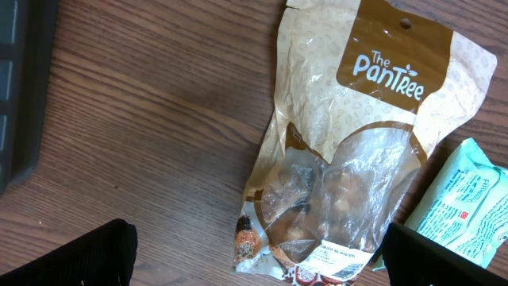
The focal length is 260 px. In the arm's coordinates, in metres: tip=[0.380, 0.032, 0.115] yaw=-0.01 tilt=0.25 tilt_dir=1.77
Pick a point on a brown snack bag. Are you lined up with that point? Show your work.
Brown snack bag: pixel (383, 75)
Where the gripper would land: (260, 156)
Error right in the picture ≈ 0.076 m
Error up in the picture ≈ 0.063 m
Picture right, in the arm's axes = (cos(yaw), sin(yaw)) = (cos(-0.01), sin(-0.01)) = (1.000, -0.010)
Picture up, in the arm's axes = (-sin(yaw), cos(yaw)) = (0.010, 1.000)
Move = error right × picture right + error up × picture up = 0.076 × (1.000, -0.010) + 0.063 × (0.010, 1.000) = (0.077, 0.062) m
Target = tip + move = (0.380, 0.032) + (0.077, 0.062) = (0.457, 0.094) m
Distance to move = √(0.077² + 0.062²) = 0.099 m
Lined up (within 0.02 m)? 0.099 ≥ 0.02, so no
